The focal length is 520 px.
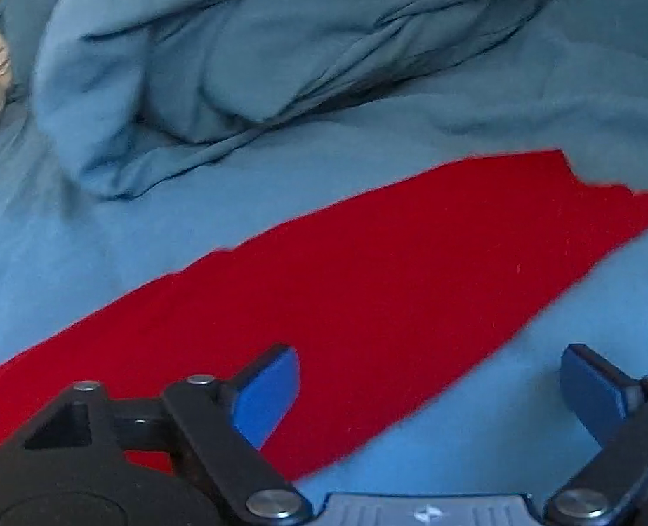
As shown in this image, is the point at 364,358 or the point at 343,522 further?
the point at 364,358

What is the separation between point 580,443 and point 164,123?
0.30m

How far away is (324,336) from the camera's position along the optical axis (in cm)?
18.4

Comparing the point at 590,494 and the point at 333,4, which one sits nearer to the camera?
the point at 590,494

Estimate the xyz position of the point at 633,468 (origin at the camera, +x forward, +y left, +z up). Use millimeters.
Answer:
(59, -42, -29)

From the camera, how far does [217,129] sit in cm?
33.3

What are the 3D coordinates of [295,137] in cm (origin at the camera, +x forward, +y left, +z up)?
(31.5, 1.8, 7.6)

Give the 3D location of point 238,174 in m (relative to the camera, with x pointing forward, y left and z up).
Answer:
(0.305, 0.051, 0.052)

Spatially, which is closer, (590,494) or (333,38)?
(590,494)

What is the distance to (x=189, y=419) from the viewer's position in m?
0.09

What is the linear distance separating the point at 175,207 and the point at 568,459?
251mm

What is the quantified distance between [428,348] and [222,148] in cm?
21.6

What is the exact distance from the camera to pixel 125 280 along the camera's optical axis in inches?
10.45

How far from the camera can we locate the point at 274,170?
0.957ft

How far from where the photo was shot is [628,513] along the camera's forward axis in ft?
0.18

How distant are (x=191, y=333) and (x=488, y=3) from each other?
31.0 centimetres

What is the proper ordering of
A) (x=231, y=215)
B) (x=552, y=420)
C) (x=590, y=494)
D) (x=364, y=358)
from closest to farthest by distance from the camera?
(x=590, y=494) < (x=552, y=420) < (x=364, y=358) < (x=231, y=215)

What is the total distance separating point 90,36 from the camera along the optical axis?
0.30 meters

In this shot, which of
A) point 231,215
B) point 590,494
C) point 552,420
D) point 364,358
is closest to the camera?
point 590,494

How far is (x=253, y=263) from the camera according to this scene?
0.23m

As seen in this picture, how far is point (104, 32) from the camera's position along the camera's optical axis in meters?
0.30

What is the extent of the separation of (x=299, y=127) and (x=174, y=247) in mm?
115

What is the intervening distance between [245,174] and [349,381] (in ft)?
0.55
